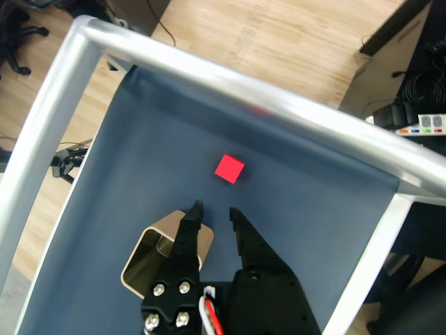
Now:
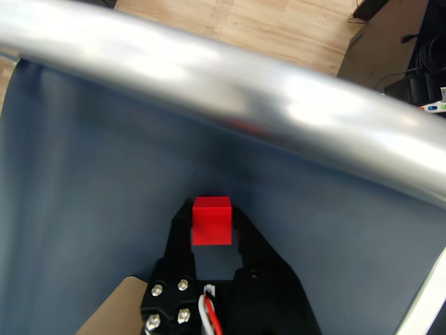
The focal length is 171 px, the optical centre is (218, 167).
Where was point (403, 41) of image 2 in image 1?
[393, 76]
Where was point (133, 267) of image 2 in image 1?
[181, 205]
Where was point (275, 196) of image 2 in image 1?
[276, 165]
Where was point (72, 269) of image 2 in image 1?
[140, 204]
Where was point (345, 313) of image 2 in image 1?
[317, 245]
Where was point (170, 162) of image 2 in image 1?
[213, 140]
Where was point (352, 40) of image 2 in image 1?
[357, 72]
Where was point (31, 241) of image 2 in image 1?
[114, 185]
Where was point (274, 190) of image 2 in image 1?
[276, 161]
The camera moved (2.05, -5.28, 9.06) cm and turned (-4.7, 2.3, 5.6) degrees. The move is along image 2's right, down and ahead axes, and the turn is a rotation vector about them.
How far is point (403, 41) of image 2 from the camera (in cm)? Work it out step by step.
In image 1: (393, 76)
Lens distortion: too large to triangulate
Estimated depth ≈ 40.1 cm
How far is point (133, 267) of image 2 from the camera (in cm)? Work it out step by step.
In image 1: (181, 205)
Lens distortion: small
With the camera's turn undone = (181, 205) rotated by (4.7, -2.3, -5.6) degrees = (178, 195)
Disparity in y = 195 - 267 = -72 px
Pixels from centre = 195 - 167 = 28 px
Depth = (focal length * move down - pixels from centre * move ahead) / disparity = (171 * (-5.28) - 28 * 9.06) / (-72) = (-902.88 - 253.68) / (-72) = -1156.56 / (-72) = 16.1 cm
